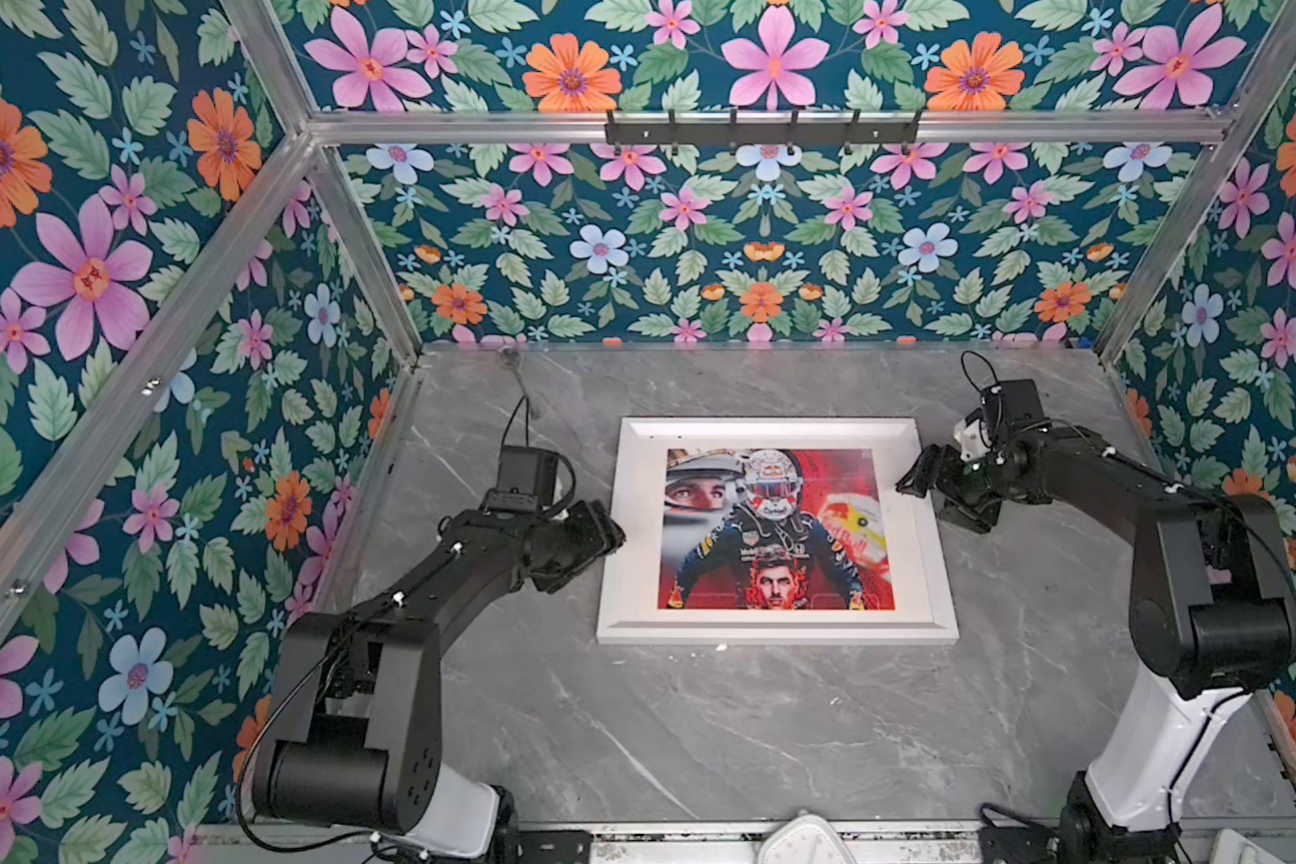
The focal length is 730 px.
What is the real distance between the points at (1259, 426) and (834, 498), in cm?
54.9
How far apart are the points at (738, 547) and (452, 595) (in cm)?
48.7
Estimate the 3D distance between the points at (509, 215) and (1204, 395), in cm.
102.2
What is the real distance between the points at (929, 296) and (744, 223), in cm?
33.5
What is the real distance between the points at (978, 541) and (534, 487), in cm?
60.0
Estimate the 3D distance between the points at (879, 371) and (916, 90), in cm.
43.3
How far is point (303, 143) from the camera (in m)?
0.924
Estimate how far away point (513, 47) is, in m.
0.877
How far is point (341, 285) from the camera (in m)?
1.072
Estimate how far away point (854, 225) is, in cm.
108.9
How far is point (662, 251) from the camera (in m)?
1.115
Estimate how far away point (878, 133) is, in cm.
93.1
